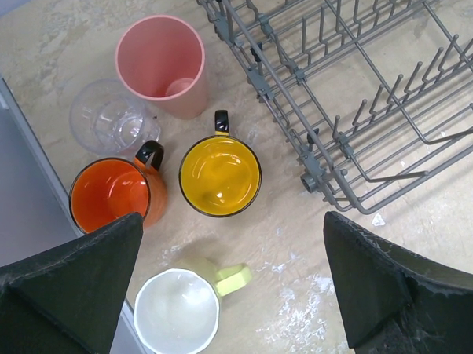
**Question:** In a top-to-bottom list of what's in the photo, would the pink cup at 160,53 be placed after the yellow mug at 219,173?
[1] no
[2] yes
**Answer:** [1]

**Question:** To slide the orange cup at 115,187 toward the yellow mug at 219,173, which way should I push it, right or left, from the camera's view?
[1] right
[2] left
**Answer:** [1]

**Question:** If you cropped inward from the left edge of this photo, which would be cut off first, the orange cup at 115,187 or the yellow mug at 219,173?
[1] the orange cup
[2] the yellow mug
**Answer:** [1]

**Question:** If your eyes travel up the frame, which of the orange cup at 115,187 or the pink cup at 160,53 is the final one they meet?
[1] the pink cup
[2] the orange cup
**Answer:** [1]

